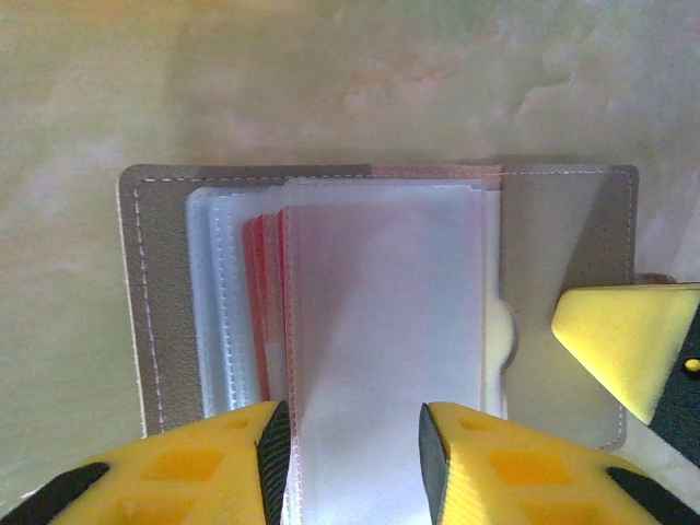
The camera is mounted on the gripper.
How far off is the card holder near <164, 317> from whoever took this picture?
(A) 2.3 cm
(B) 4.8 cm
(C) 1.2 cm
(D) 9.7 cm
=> (D) 9.7 cm
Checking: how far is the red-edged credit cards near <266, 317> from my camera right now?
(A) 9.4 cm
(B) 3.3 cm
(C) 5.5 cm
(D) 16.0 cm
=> (A) 9.4 cm
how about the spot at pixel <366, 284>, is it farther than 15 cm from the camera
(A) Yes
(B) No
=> (B) No
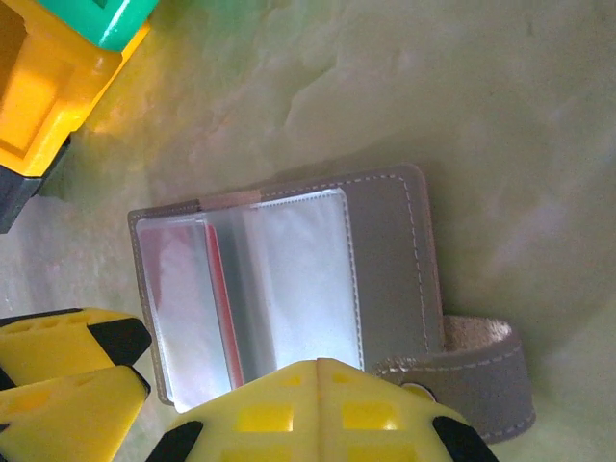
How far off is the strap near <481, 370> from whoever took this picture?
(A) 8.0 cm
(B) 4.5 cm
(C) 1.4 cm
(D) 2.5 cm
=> (A) 8.0 cm
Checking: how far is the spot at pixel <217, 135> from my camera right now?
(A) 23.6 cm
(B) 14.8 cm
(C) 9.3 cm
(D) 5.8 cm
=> (B) 14.8 cm
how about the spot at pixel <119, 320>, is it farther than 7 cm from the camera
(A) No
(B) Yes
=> (B) Yes
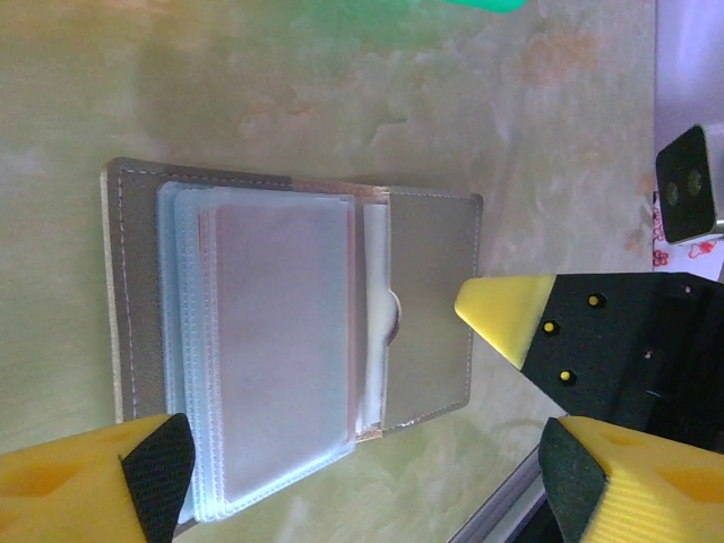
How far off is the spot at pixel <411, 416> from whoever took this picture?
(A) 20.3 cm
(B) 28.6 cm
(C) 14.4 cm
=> (A) 20.3 cm
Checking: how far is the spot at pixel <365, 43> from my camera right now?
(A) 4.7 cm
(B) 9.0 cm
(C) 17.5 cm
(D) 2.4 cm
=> (C) 17.5 cm
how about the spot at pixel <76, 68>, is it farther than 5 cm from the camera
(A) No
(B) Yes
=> (B) Yes
